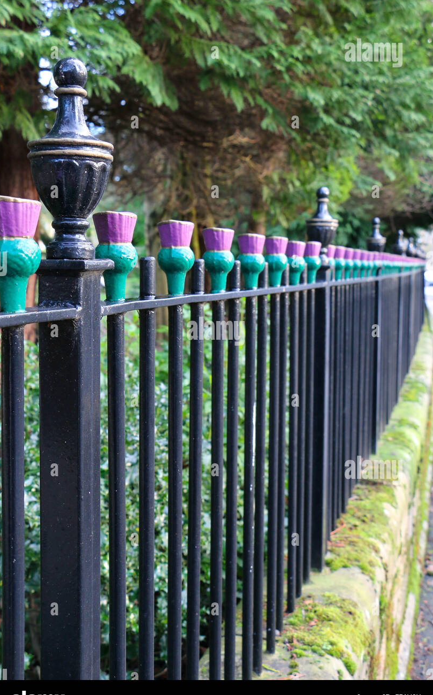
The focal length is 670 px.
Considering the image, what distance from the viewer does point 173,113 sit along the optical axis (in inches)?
268

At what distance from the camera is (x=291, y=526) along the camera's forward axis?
8.53 ft

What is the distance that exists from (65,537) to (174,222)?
696mm

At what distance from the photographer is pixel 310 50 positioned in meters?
5.64

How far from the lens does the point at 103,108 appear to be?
627cm

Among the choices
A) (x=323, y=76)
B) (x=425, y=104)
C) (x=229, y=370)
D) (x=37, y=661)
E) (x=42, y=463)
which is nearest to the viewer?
(x=42, y=463)

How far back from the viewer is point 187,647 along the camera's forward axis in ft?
5.60

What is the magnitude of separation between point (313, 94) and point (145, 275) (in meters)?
4.81

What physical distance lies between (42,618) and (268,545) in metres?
1.25

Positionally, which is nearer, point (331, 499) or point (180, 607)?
point (180, 607)

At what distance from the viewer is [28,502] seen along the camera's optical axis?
264cm

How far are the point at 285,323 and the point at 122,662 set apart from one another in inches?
54.3

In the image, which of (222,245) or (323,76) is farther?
(323,76)

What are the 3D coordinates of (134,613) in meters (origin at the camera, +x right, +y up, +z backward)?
(-0.32, -1.04, -2.59)

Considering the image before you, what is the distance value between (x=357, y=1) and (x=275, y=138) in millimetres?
1558

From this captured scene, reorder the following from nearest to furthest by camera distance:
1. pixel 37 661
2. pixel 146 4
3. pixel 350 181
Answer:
pixel 37 661 < pixel 146 4 < pixel 350 181

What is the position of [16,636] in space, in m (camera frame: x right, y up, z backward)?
(-0.32, -0.46, -1.06)

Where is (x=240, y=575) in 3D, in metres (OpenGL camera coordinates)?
(0.12, -1.12, -3.26)

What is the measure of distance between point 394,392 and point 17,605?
19.0 ft

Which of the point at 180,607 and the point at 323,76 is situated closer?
the point at 180,607

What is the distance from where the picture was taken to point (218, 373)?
184 centimetres

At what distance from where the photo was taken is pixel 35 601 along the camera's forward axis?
10.1 feet

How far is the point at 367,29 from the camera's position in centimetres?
621
